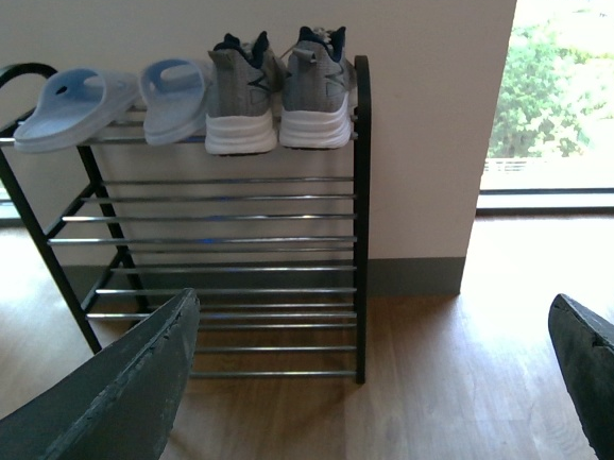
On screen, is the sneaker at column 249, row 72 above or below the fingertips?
above
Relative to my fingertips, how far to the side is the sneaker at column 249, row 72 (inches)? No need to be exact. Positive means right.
-4
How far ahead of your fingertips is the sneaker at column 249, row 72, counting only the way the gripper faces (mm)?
390
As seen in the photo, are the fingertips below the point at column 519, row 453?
no
